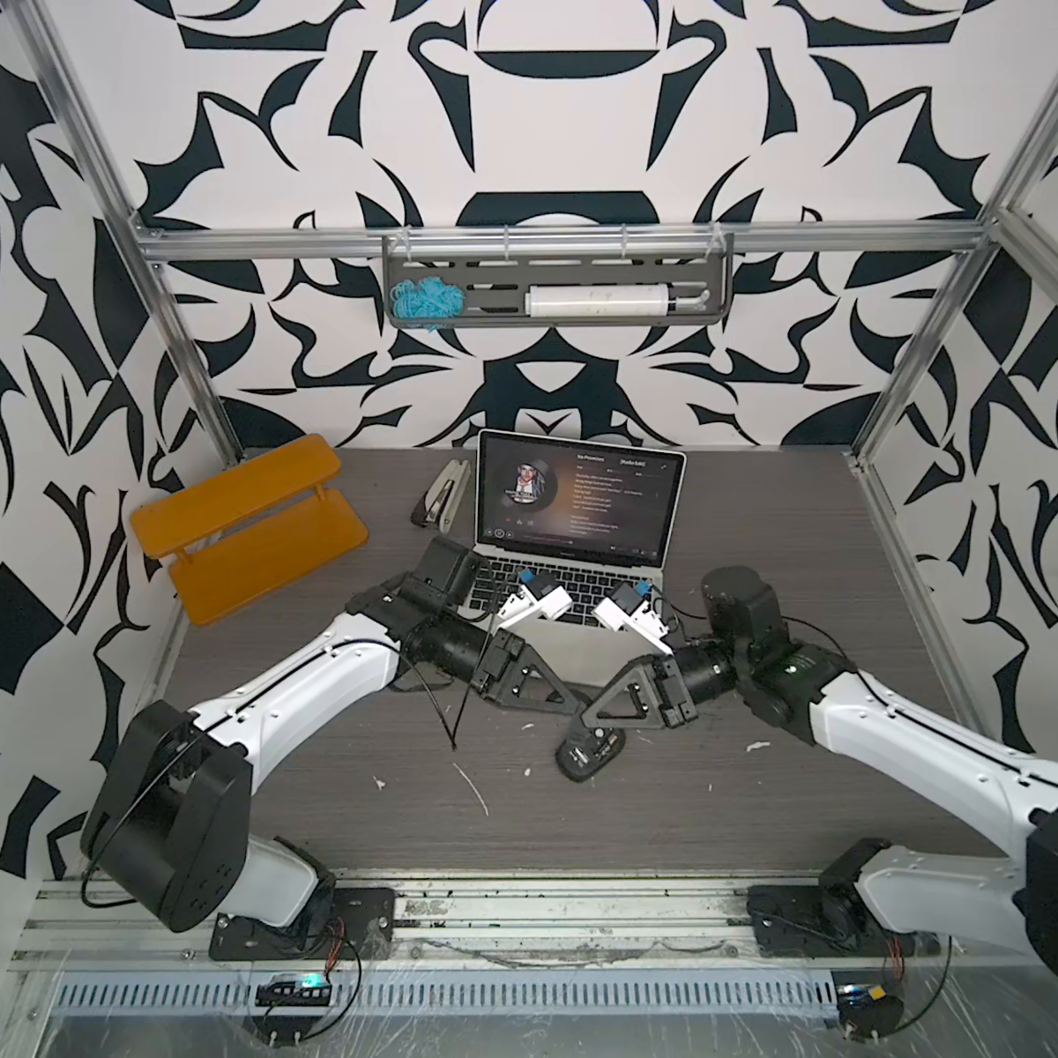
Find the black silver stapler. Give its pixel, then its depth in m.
(442, 504), 1.103 m
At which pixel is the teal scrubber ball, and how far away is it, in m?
(432, 300), 0.920 m
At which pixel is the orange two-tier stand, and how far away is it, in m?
(236, 531), 1.091 m
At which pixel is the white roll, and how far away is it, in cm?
(600, 300), 90.9 cm
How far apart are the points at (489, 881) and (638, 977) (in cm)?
19.0
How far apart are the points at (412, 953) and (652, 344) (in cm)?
91.2
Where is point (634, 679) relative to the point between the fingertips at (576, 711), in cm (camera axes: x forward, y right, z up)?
-1.2, 5.6, 3.5
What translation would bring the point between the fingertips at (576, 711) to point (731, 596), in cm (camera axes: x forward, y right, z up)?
-4.1, 14.2, 12.0
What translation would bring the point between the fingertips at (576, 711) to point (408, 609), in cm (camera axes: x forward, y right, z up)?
-3.6, -16.2, 10.7
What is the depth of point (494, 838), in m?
0.818
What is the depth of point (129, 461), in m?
0.965
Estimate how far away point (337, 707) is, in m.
0.535
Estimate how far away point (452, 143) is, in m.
0.855
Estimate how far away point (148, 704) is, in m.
0.457
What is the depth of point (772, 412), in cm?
120.6
